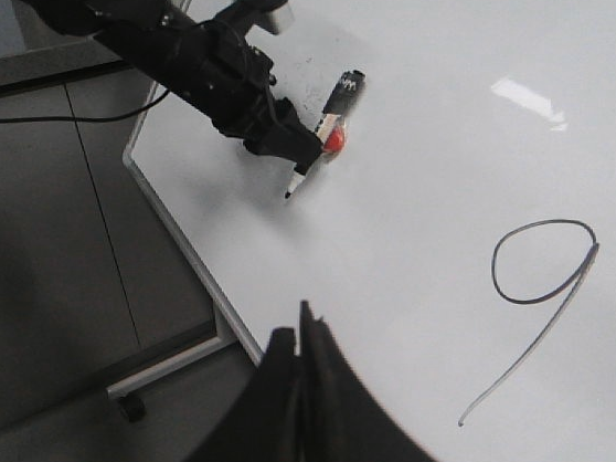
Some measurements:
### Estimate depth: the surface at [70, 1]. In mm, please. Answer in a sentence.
The surface at [70, 1] appears at a camera distance of 337 millimetres.

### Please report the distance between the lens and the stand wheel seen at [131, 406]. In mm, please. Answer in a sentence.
From the viewpoint of this photo, the stand wheel seen at [131, 406] is 1266 millimetres away.

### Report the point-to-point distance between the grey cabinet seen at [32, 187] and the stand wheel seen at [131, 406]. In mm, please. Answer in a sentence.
As the crow flies, the grey cabinet seen at [32, 187] to the stand wheel seen at [131, 406] is 612 millimetres.

